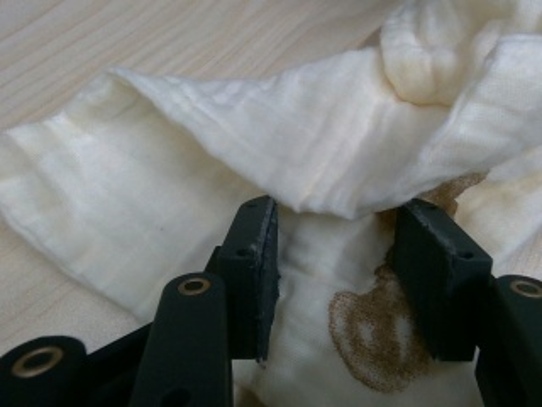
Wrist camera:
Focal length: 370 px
In camera coordinates, point [373, 87] has a depth of 10.9 centimetres.
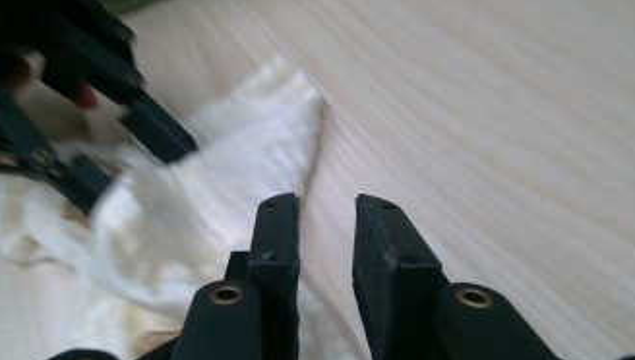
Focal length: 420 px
In camera coordinates, point [583, 324] has a depth of 16.2 centimetres.
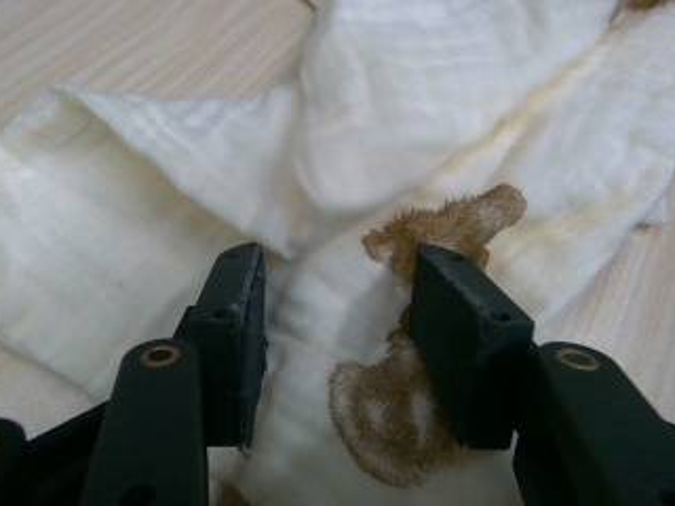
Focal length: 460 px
In camera coordinates, point [258, 422] has a depth of 8.4 centimetres.
